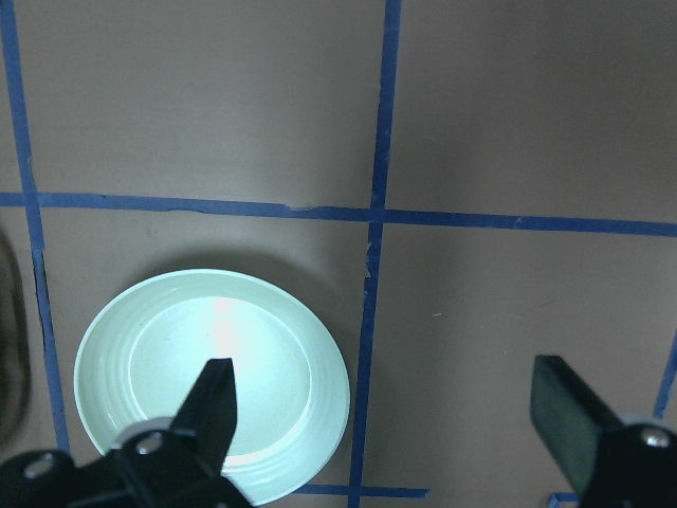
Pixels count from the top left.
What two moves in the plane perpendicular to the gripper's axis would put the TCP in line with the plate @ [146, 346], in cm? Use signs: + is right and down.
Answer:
-16.3, 7.1
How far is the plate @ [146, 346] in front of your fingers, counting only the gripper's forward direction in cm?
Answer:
18.9
